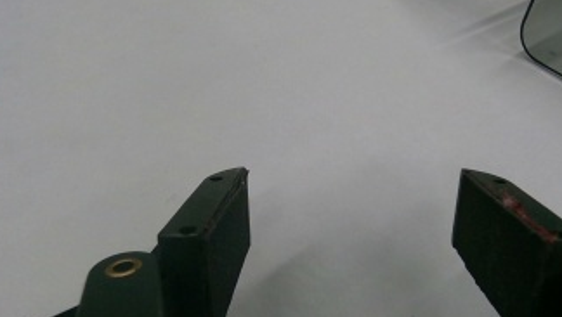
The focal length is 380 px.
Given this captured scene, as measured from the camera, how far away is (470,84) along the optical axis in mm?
167

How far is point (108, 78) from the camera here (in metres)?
0.186

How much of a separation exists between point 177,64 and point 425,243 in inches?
5.53

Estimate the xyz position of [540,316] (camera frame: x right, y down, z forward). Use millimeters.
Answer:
(48, 29, 64)

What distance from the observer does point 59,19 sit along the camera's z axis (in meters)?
0.223

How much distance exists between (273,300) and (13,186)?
10.8 cm

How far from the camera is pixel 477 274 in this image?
0.084 meters

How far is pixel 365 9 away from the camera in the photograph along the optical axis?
0.697ft

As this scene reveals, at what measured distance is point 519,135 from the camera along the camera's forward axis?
0.477 ft

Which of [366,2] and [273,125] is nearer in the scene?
[273,125]

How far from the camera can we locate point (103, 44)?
20.5cm

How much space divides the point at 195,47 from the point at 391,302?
0.154m

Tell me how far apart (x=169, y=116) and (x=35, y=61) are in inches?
3.35

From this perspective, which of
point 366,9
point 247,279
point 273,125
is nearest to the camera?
point 247,279

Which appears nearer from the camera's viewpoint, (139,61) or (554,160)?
(554,160)

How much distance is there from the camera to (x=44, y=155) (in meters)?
0.157

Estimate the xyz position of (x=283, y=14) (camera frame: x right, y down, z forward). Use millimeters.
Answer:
(2, -80, 214)

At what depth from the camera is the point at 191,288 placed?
0.068m

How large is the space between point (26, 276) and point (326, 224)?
3.80 inches

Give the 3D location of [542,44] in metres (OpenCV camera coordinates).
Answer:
(0.121, -0.053, 0.165)

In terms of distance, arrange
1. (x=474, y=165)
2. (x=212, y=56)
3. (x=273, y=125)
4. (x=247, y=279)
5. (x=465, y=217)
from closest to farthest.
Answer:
(x=465, y=217) → (x=247, y=279) → (x=474, y=165) → (x=273, y=125) → (x=212, y=56)

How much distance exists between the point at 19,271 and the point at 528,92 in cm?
20.8

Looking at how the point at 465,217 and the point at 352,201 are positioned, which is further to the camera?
the point at 352,201
